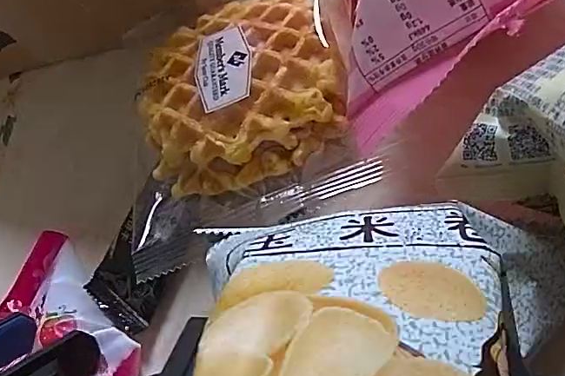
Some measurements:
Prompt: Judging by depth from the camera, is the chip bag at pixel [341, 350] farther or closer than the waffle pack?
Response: Closer.

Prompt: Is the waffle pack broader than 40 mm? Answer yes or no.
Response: Yes.

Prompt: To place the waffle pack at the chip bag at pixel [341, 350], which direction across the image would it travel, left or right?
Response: Right.

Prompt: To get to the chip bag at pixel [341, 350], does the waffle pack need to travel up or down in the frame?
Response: Down.

